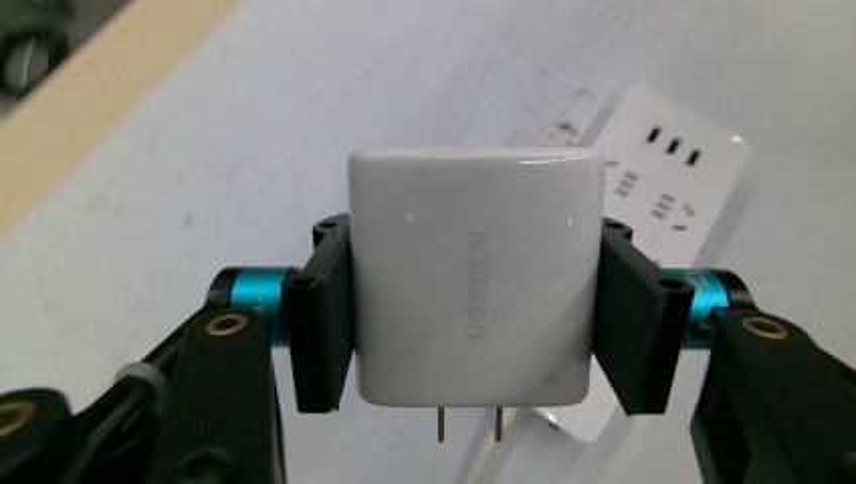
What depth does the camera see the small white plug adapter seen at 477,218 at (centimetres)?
8.6 cm
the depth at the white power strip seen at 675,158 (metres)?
0.275 m
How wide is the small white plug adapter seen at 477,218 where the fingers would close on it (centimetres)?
4.9 cm
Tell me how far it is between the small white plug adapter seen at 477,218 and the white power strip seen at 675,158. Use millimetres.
244 mm
